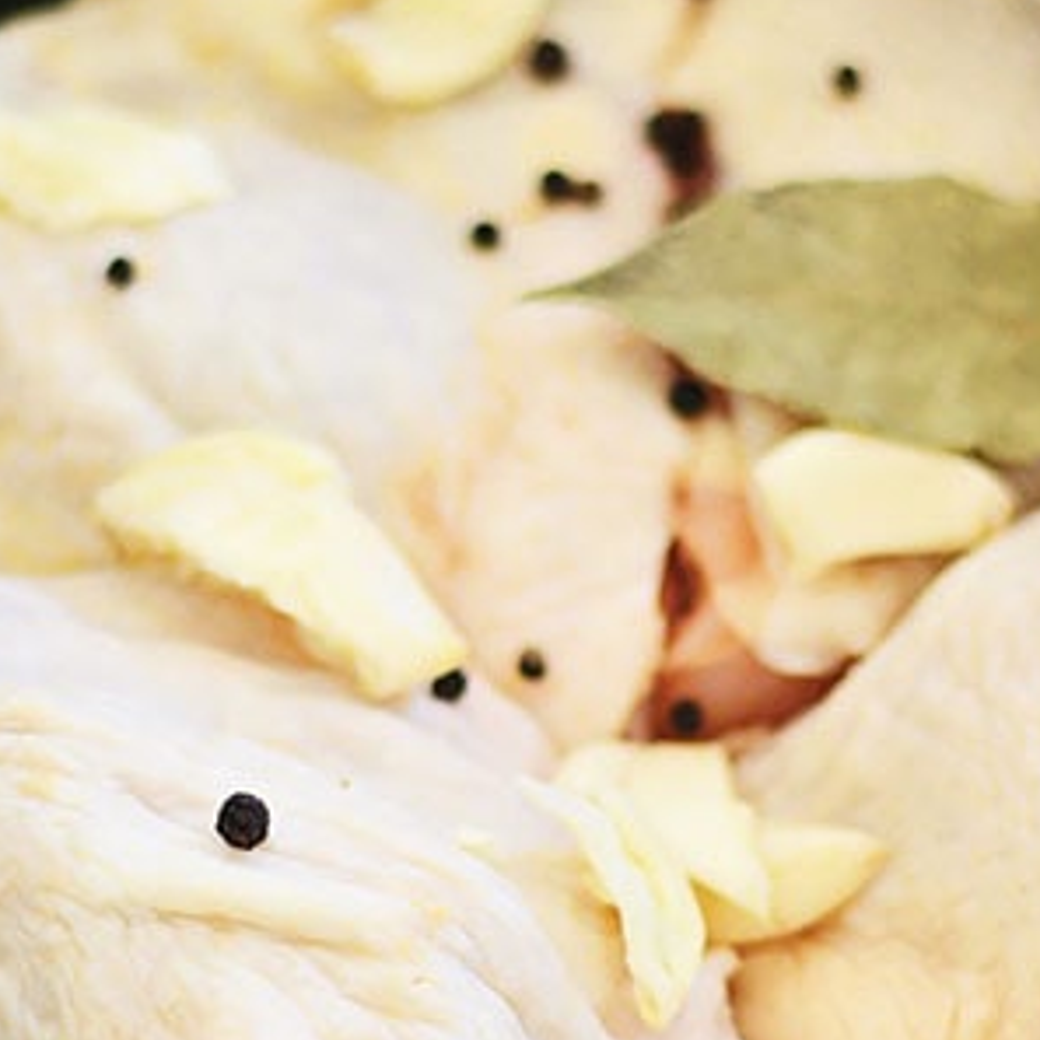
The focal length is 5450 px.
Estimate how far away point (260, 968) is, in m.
0.486
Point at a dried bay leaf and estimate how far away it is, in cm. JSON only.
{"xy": [947, 316], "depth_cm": 54.8}
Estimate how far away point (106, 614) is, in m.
0.525
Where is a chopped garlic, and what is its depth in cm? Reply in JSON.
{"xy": [288, 551], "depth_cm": 52.2}
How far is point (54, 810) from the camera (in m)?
0.490
